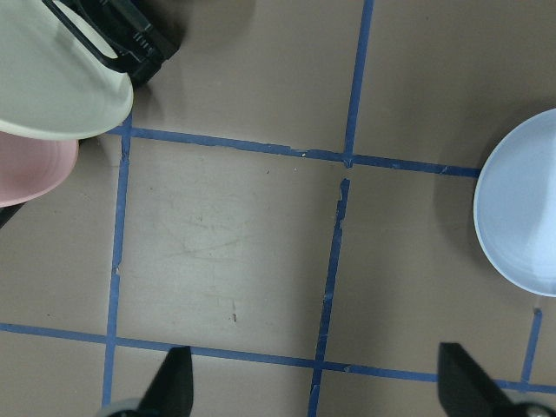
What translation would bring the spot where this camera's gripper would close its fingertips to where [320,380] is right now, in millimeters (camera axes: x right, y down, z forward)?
(34, 142, 313)

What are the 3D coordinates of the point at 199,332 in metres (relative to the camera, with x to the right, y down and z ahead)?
(-0.094, 0.142, 0.467)

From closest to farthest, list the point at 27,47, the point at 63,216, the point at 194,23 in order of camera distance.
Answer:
1. the point at 27,47
2. the point at 194,23
3. the point at 63,216

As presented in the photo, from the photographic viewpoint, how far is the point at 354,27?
420mm

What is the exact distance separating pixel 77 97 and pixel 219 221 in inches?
7.24

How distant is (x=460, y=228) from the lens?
0.448m

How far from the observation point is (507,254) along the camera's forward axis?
0.443 m

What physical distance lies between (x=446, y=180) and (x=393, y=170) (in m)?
0.058

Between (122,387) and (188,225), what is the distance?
21.1 centimetres

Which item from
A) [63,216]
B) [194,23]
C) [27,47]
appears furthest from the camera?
[63,216]

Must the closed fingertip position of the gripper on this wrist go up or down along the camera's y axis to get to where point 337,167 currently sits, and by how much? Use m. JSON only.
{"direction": "up", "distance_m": 0.104}

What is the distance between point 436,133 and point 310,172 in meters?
0.141

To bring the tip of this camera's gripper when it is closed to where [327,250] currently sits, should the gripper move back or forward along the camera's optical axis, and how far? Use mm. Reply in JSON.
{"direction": "forward", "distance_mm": 293}

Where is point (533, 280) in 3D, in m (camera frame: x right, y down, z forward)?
(0.279, 0.077, 0.442)

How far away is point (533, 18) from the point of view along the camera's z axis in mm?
417

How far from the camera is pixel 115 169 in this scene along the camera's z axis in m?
0.443

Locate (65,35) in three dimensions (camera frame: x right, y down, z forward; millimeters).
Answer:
(-217, -177, 406)

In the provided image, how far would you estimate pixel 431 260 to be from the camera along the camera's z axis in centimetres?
45.3

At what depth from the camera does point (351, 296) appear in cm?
46.0

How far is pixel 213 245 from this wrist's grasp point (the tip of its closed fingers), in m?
0.306

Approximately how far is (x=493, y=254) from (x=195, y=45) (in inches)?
15.34

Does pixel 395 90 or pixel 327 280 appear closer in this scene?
pixel 395 90

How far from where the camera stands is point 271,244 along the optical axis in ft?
1.484

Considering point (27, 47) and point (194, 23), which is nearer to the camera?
point (27, 47)

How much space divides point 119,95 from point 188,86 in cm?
7.1

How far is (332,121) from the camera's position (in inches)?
17.06
